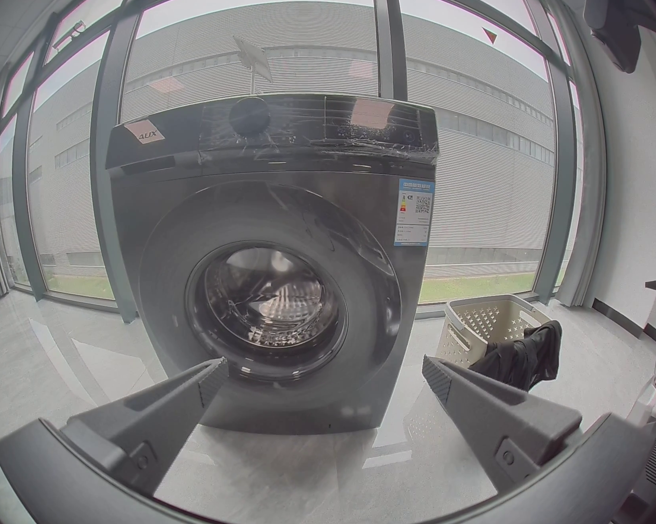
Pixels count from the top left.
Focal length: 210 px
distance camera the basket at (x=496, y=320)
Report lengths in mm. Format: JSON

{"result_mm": 690}

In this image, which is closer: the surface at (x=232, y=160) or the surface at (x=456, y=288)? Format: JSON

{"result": "surface at (x=232, y=160)"}

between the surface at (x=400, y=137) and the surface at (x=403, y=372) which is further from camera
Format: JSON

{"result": "surface at (x=403, y=372)"}

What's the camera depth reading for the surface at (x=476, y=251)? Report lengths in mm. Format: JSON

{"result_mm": 1122}

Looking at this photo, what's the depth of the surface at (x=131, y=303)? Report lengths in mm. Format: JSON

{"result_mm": 928}

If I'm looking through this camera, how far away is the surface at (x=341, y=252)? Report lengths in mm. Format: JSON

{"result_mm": 302}

